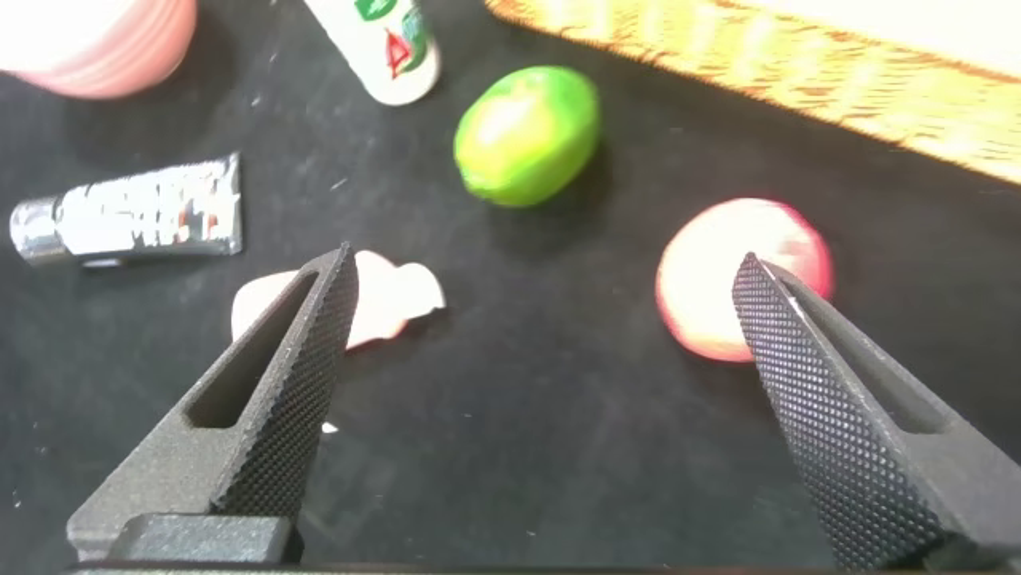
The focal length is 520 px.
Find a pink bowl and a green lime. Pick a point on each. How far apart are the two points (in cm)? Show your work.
Pink bowl: at (101, 58), depth ≈ 32.1 cm
Green lime: at (527, 138), depth ≈ 25.2 cm
Gap in the image plane ≈ 27.3 cm
Depth gap = 32.1 - 25.2 = 6.9 cm
Straight-line distance = sqrt(gap in the image plane^2 + depth gap^2) = sqrt(27.3^2 + 6.9^2) = 28.2 cm
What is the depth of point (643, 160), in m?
0.29
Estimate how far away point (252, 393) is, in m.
0.09
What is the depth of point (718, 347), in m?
0.22
